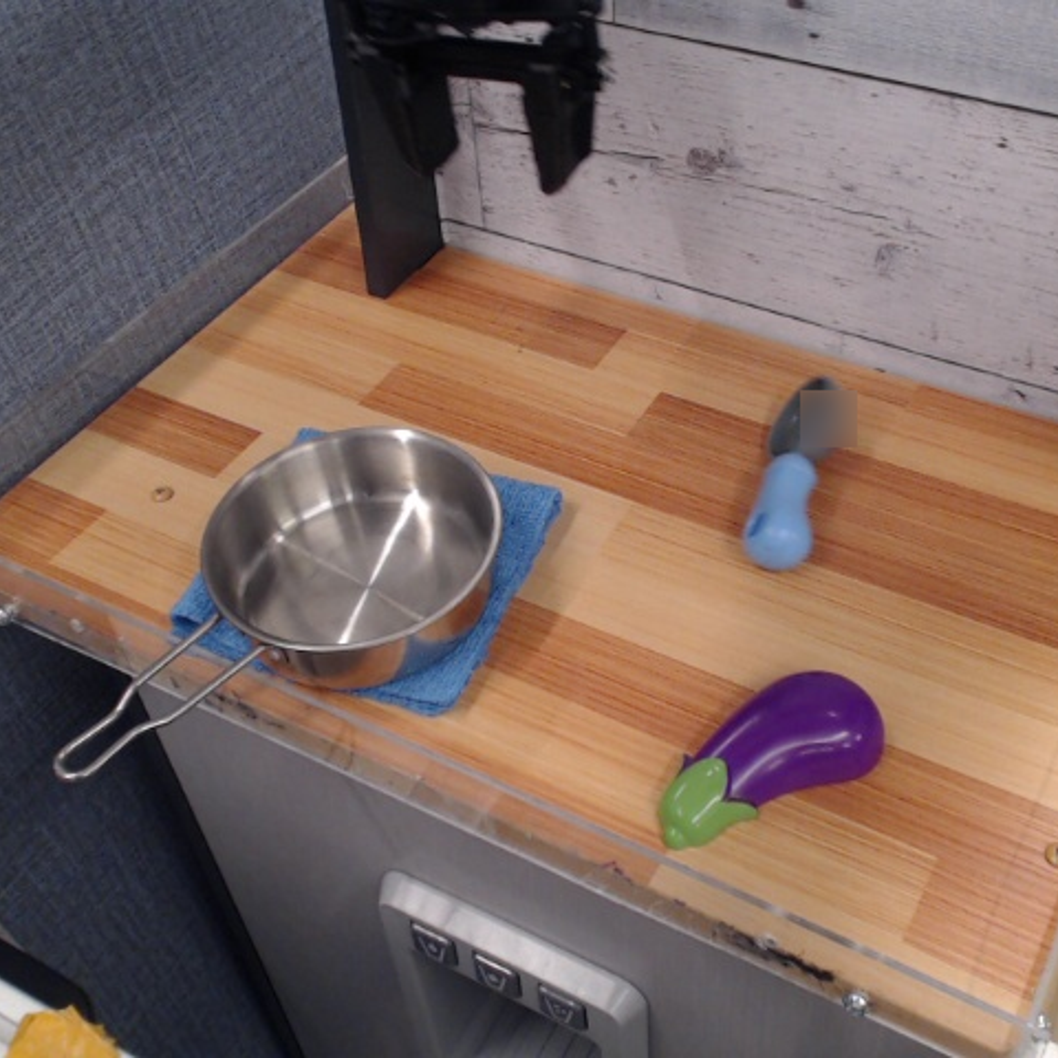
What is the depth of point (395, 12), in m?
0.450
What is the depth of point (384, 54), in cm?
46.4
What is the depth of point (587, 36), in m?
0.434
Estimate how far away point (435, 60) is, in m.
0.465
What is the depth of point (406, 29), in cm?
47.4
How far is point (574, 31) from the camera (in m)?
0.442
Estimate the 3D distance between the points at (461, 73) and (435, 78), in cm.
2.9
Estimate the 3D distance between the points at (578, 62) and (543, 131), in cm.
2.6
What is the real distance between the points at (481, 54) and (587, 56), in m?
0.040
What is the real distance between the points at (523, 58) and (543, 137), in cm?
2.6
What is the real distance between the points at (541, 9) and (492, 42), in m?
0.033
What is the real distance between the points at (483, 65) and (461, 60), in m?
0.009
